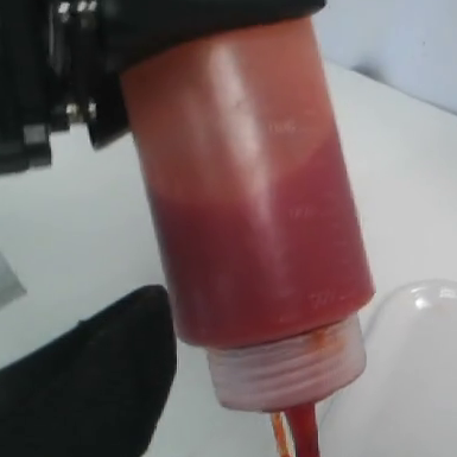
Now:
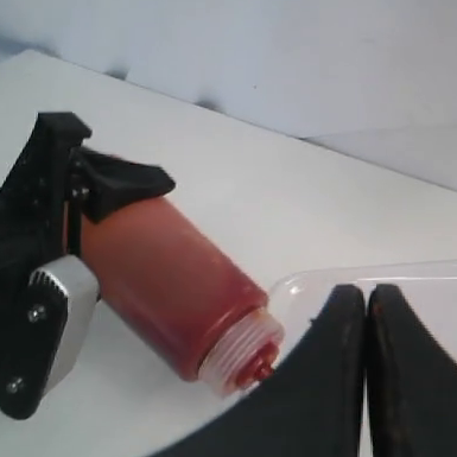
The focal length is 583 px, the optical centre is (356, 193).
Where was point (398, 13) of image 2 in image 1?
out of view
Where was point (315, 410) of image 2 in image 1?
on the gripper
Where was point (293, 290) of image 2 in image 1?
[419, 302]
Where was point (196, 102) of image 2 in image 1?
[354, 67]
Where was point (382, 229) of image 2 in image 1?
out of view
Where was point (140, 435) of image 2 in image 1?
[177, 448]
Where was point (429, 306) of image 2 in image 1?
out of view
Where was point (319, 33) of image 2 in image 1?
out of view
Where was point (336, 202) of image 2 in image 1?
out of view
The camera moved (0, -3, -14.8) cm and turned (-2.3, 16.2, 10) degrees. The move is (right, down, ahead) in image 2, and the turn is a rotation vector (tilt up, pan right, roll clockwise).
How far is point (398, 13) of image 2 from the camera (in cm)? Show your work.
Match in image 1: out of view, so can't triangulate
Depth by eye: about 47.1 cm
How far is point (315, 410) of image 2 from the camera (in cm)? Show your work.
Match in image 1: it moves with the camera, so can't triangulate
Depth by eye: about 7.0 cm
